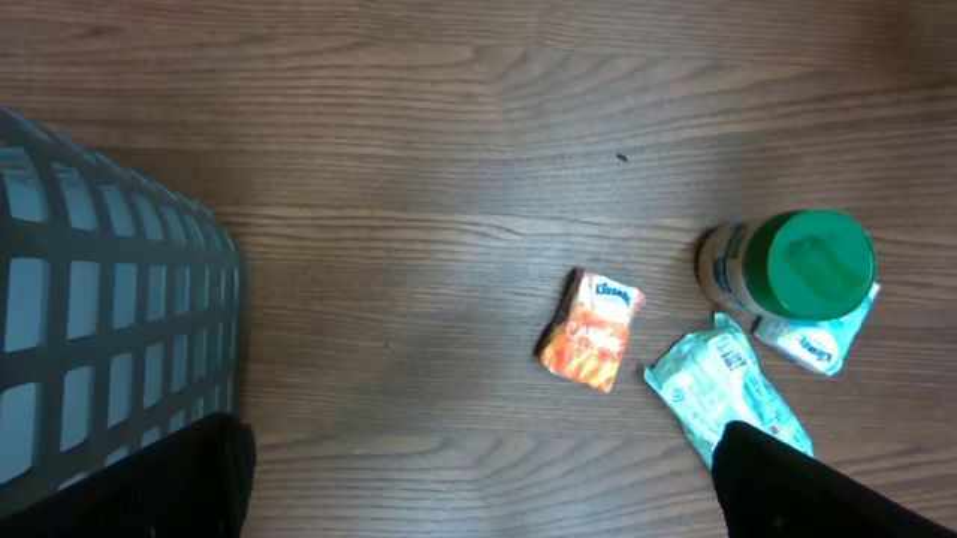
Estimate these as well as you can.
Input: How far must the end effector move forward until its tips are level with the grey basket at pixel x=124, y=268? Report lengths in inches. Reply in plain English.
Output: Only counting the approach direction, the grey basket at pixel x=124, y=268 is forward of the fingertip plane by 4.0 inches.
Input: How far would my fingertips travel in a straight line to get to the green-lidded jar at pixel x=785, y=263? Report lengths in inches. Reply in plain English.
Output: The gap from the gripper tips to the green-lidded jar at pixel x=785, y=263 is around 10.1 inches.
Input: Which direction and how far sideways to align the fingertips with the grey basket at pixel x=124, y=268? Report lengths in inches. Reply in plain English.
Output: The off-center distance of the grey basket at pixel x=124, y=268 from the gripper centerline is 5.6 inches left.
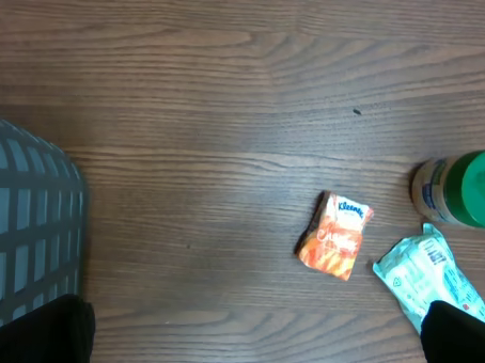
Input: How far must the end effector move forward until its tips are level with the green-lidded jar at pixel x=473, y=188? Report lengths in inches. Reply in plain English.
Output: Only counting the approach direction, the green-lidded jar at pixel x=473, y=188 is forward of the fingertip plane by 7.1 inches.
Input: How far would my fingertips travel in a straight line to get to the orange tissue pack at pixel x=333, y=235? Report lengths in inches. Reply in plain English.
Output: The gap from the gripper tips to the orange tissue pack at pixel x=333, y=235 is around 9.5 inches.
Input: Which direction and how far sideways to align the fingertips with the grey basket at pixel x=1, y=191? Report lengths in inches. Reply in plain English.
Output: The off-center distance of the grey basket at pixel x=1, y=191 from the gripper centerline is 5.6 inches left.
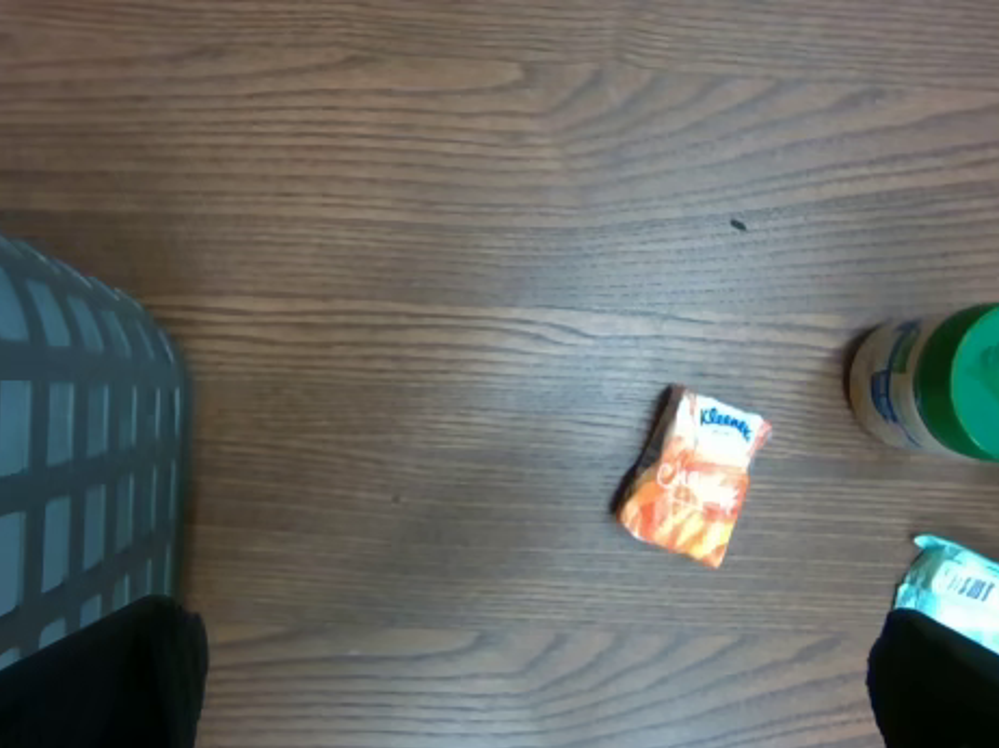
Input: How far must the end effector move forward until its tips are level with the green-lidded jar at pixel x=978, y=385? Report lengths in inches. Reply in plain English.
Output: Only counting the approach direction, the green-lidded jar at pixel x=978, y=385 is forward of the fingertip plane by 7.0 inches.
Input: Which direction and how far sideways to align the fingertips with the green-lidded jar at pixel x=978, y=385? Report lengths in inches. Reply in plain English.
Output: The off-center distance of the green-lidded jar at pixel x=978, y=385 from the gripper centerline is 7.0 inches right.
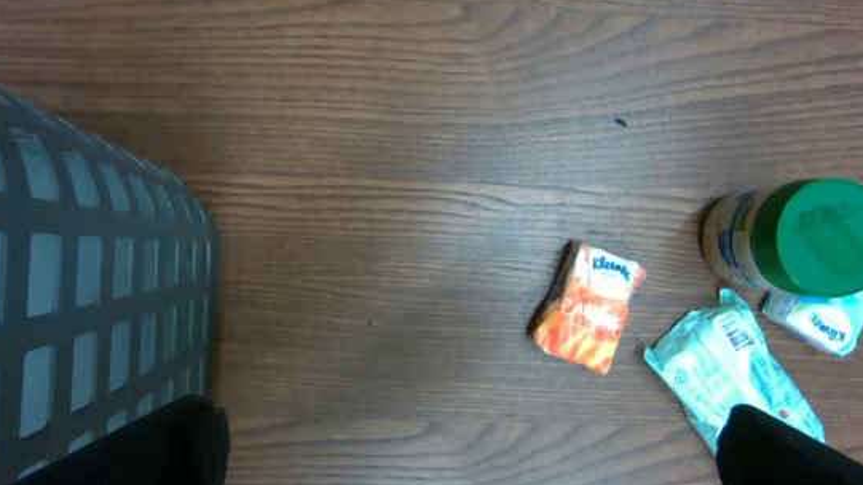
Input: How far must the end effector move forward until its tips are level with the orange tissue pack at pixel x=586, y=307? Report lengths in inches. Reply in plain English.
Output: Only counting the approach direction, the orange tissue pack at pixel x=586, y=307 is forward of the fingertip plane by 8.1 inches.
Input: Which direction and how far sideways to align the fingertips with the orange tissue pack at pixel x=586, y=307? Report lengths in inches. Reply in plain English.
Output: The off-center distance of the orange tissue pack at pixel x=586, y=307 from the gripper centerline is 2.9 inches right.
